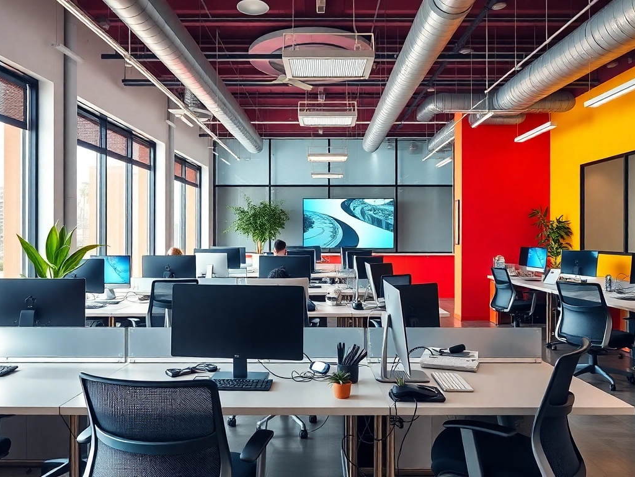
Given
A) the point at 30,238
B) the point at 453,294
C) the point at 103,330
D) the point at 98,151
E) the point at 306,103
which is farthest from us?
the point at 453,294

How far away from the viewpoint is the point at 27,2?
17.4ft

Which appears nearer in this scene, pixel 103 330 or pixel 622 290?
pixel 103 330

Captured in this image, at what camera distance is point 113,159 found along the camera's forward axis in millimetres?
8179

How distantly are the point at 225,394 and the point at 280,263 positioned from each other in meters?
3.77

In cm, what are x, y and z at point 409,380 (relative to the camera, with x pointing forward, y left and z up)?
(264, -46, -71)

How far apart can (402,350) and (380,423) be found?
35cm

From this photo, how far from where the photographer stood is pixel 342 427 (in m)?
3.99

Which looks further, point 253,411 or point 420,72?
point 420,72

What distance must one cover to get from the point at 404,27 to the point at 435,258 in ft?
22.4

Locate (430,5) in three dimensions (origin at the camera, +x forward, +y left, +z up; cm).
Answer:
(460, -99, 204)

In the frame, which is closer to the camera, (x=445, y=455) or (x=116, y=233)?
(x=445, y=455)

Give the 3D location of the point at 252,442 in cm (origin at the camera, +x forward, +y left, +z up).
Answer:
(207, 26, -80)

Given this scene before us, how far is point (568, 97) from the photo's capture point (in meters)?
8.47

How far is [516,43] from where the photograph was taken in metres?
7.30

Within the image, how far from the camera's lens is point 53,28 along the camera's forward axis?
5851mm

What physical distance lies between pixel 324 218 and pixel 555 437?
11070 millimetres

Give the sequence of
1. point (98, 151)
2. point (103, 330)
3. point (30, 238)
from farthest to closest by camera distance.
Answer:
1. point (98, 151)
2. point (30, 238)
3. point (103, 330)

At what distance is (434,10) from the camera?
455 cm

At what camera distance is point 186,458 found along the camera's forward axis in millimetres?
1787

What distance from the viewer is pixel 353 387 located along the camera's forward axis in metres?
2.59

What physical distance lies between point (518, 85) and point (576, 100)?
2.43 meters

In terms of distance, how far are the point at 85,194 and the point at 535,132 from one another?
6.39 meters
